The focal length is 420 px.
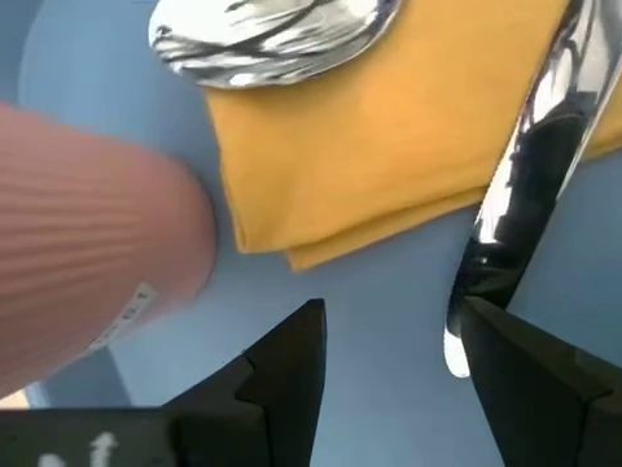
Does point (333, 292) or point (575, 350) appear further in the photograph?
point (333, 292)

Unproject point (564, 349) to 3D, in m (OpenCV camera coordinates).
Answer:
(0.045, 0.021, 0.070)

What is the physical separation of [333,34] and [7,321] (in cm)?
8.6

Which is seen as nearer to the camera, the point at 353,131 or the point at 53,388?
the point at 353,131

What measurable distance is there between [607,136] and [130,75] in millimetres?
140

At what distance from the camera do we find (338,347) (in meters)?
0.12

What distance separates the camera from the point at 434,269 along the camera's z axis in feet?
0.36

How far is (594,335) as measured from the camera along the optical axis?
0.10 m

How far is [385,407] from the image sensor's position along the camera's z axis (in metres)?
0.12

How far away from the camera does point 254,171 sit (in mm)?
110

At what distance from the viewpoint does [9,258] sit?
0.08 m

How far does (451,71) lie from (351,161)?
0.03 meters

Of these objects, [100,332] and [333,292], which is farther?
[333,292]

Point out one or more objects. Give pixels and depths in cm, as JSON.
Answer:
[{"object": "metal utensil handle", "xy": [543, 170], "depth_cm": 8.8}, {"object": "yellow napkin", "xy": [362, 144], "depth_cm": 10.2}, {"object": "spoon bowl", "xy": [272, 33], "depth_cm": 9.9}, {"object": "ribbed pink cup", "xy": [52, 247], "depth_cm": 8.4}]

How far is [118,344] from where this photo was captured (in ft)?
0.53

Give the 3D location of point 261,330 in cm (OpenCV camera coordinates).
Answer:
(-1.5, 3.0, 13.4)

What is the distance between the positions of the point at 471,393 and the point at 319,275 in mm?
53

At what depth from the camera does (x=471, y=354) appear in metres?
0.10
